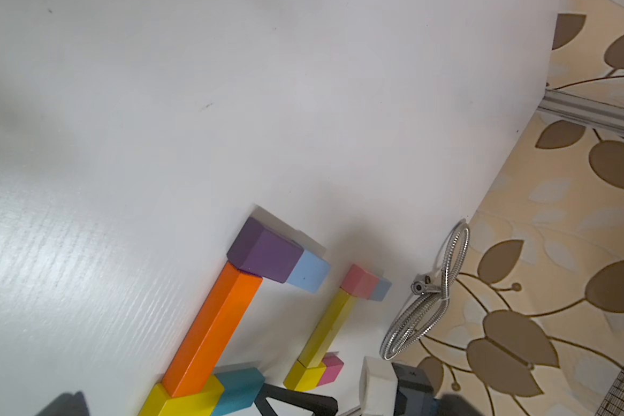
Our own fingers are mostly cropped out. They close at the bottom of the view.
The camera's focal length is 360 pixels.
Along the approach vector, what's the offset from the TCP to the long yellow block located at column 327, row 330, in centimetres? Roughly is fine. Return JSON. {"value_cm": 23}
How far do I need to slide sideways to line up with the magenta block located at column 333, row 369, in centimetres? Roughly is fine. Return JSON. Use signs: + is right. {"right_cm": 9}
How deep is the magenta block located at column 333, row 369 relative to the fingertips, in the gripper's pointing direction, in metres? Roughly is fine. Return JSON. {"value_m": 0.26}
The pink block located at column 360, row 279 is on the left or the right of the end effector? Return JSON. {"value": "right"}
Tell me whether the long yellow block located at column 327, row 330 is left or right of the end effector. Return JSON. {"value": "right"}
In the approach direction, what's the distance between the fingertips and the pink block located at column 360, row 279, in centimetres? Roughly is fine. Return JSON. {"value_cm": 25}
